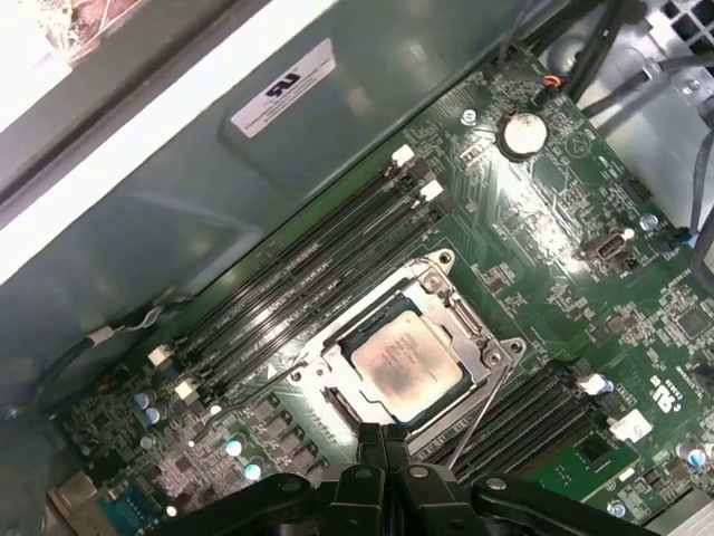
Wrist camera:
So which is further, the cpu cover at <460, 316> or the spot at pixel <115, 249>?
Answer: I think the cpu cover at <460, 316>.
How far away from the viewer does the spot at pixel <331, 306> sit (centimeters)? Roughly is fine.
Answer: 22 cm.
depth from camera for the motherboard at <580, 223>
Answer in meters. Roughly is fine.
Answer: Close to 0.21 m.
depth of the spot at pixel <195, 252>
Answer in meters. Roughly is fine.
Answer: Roughly 0.18 m.
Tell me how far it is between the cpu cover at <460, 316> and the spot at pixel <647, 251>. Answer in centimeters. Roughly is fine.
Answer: Roughly 10 cm.
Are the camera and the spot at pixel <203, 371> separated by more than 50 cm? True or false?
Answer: false
